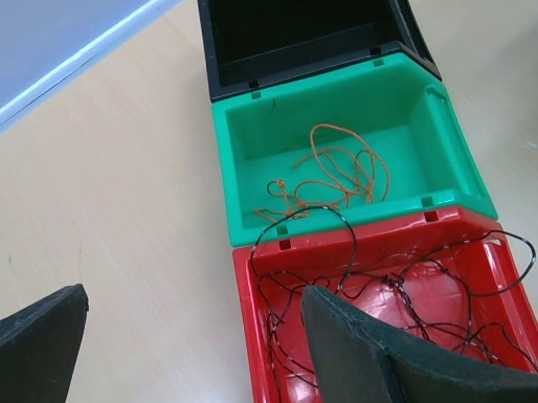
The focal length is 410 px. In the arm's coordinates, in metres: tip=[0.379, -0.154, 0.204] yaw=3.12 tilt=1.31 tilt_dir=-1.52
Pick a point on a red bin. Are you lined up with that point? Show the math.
Red bin: at (250, 337)
Where the gripper would land, going straight down: (247, 344)
Gap right in the picture ≈ 0.002 m
Gap up in the picture ≈ 0.004 m
Picture right, in the arm's axes = (cos(yaw), sin(yaw)) = (cos(3.12), sin(3.12)) = (-1.000, 0.022)
Picture up, in the arm's axes = (-sin(yaw), cos(yaw)) = (-0.022, -1.000)
Move = gap right × picture right + gap up × picture up = 0.002 × (-1.000, 0.022) + 0.004 × (-0.022, -1.000) = (-0.002, -0.004) m
Target = tip + move = (0.379, -0.154) + (-0.002, -0.004) = (0.377, -0.158) m
Distance to move = √((-0.002)² + (-0.004)²) = 0.004 m
Lined up (within 0.02 m)? 0.004 < 0.02, so yes
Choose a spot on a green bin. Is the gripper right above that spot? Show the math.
Green bin: at (232, 170)
Where the gripper would land, going straight down: (247, 344)
Gap right in the picture ≈ -0.004 m
Gap up in the picture ≈ 0.119 m
Picture right, in the arm's axes = (cos(yaw), sin(yaw)) = (cos(3.12), sin(3.12)) = (-1.000, 0.022)
Picture up, in the arm's axes = (-sin(yaw), cos(yaw)) = (-0.022, -1.000)
Move = gap right × picture right + gap up × picture up = -0.004 × (-1.000, 0.022) + 0.119 × (-0.022, -1.000) = (0.001, -0.119) m
Target = tip + move = (0.379, -0.154) + (0.001, -0.119) = (0.380, -0.273) m
Distance to move = √(0.001² + (-0.119)²) = 0.119 m
Lined up (within 0.02 m)? 0.119 ≥ 0.02, so no
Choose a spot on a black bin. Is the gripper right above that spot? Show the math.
Black bin: at (311, 35)
Where the gripper would land, going straight down: (247, 344)
Gap right in the picture ≈ 0.068 m
Gap up in the picture ≈ 0.299 m
Picture right, in the arm's axes = (cos(yaw), sin(yaw)) = (cos(3.12), sin(3.12)) = (-1.000, 0.022)
Picture up, in the arm's axes = (-sin(yaw), cos(yaw)) = (-0.022, -1.000)
Move = gap right × picture right + gap up × picture up = 0.068 × (-1.000, 0.022) + 0.299 × (-0.022, -1.000) = (-0.075, -0.298) m
Target = tip + move = (0.379, -0.154) + (-0.075, -0.298) = (0.304, -0.452) m
Distance to move = √((-0.075)² + (-0.298)²) = 0.307 m
Lined up (within 0.02 m)? 0.307 ≥ 0.02, so no
